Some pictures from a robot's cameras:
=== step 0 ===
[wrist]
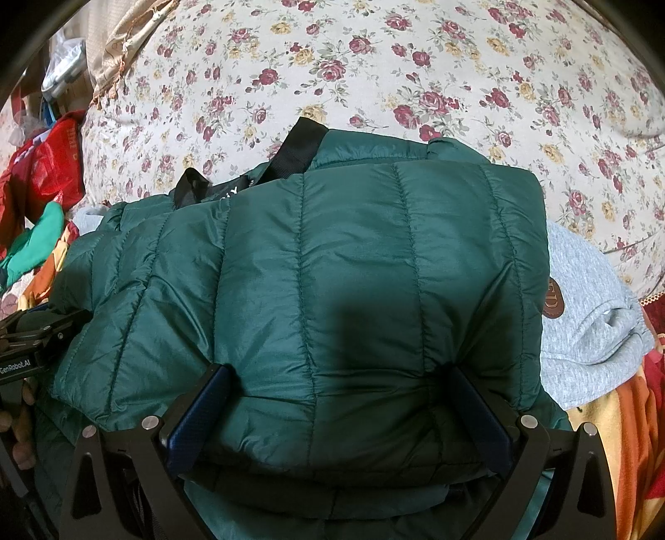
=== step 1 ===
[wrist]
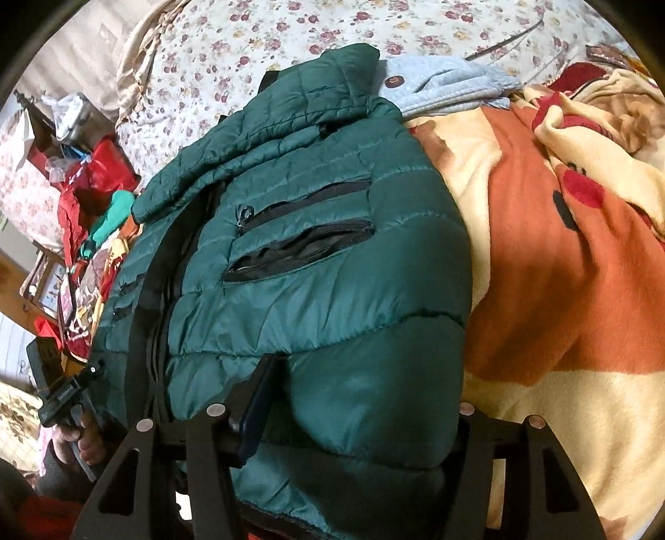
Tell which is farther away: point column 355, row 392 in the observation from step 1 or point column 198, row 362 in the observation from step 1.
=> Point column 198, row 362 in the observation from step 1.
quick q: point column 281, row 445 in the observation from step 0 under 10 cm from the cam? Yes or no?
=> Yes.
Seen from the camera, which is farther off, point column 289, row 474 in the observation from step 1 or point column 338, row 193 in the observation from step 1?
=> Point column 338, row 193 in the observation from step 1.
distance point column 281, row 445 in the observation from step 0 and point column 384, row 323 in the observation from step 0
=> About 6.0 cm.
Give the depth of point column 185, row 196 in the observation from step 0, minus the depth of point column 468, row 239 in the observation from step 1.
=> 10.0 cm.
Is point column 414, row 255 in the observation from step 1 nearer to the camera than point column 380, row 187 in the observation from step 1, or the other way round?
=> Point column 414, row 255 in the observation from step 1.
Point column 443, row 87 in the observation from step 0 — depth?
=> About 17.8 cm.
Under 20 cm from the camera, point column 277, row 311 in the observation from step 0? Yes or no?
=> Yes.
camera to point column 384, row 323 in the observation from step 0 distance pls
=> About 9.3 cm.
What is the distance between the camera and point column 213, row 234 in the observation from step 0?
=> About 12.8 cm.
